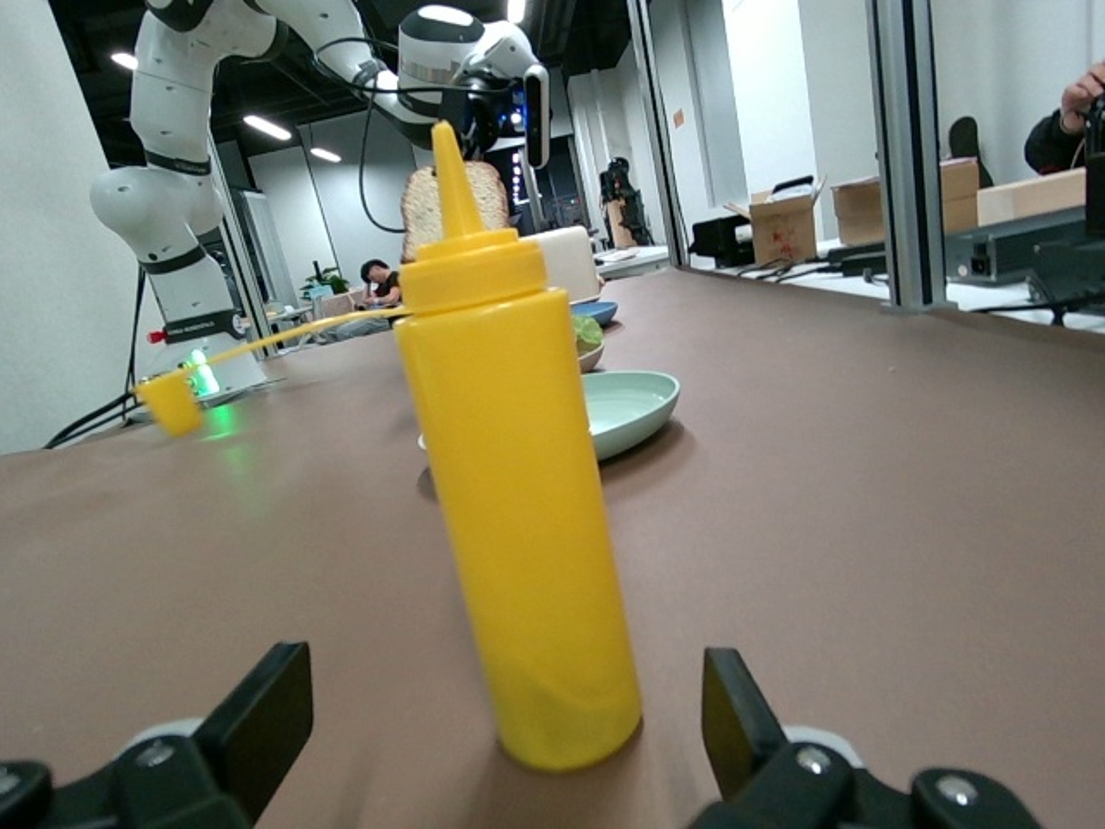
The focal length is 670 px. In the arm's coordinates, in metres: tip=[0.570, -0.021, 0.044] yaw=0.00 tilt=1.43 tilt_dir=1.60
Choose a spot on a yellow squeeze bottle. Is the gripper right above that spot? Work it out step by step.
Yellow squeeze bottle: at (486, 337)
Going straight down, the gripper lands at: (556, 816)
Error right in the picture: about 0.012 m (measured parallel to the ground, though from here the point appears left of the landing spot)
Error up in the picture: about 0.015 m
Picture right, in the arm's axes = (cos(yaw), sin(yaw)) = (cos(0.00), sin(0.00)) = (1.000, 0.000)
Picture up, in the arm's axes = (-sin(yaw), cos(yaw)) = (0.000, 1.000)
Move = error right * picture right + error up * picture up = 0.012 * (1.000, 0.000) + 0.015 * (0.000, 1.000) = (0.012, 0.015) m
Goal = tip + move = (0.570, -0.021) + (0.012, 0.015) = (0.582, -0.006) m
Length of the move = sqrt(0.012^2 + 0.015^2) = 0.019 m
Lined up (within 0.02 m)? 0.019 < 0.02, so yes
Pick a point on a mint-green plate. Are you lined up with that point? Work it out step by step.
Mint-green plate: at (615, 406)
Going straight down, the gripper lands at: (556, 816)
Error right in the picture: about 0.054 m
Error up in the picture: about 0.391 m
Picture right, in the arm's axes = (cos(yaw), sin(yaw)) = (cos(0.00), sin(0.00)) = (1.000, 0.000)
Picture up, in the arm's axes = (-sin(yaw), cos(yaw)) = (0.000, 1.000)
Move = error right * picture right + error up * picture up = 0.054 * (1.000, 0.000) + 0.391 * (0.000, 1.000) = (0.054, 0.391) m
Goal = tip + move = (0.570, -0.021) + (0.054, 0.391) = (0.624, 0.370) m
Length of the move = sqrt(0.054^2 + 0.391^2) = 0.395 m
Lined up (within 0.02 m)? 0.395 >= 0.02, so no
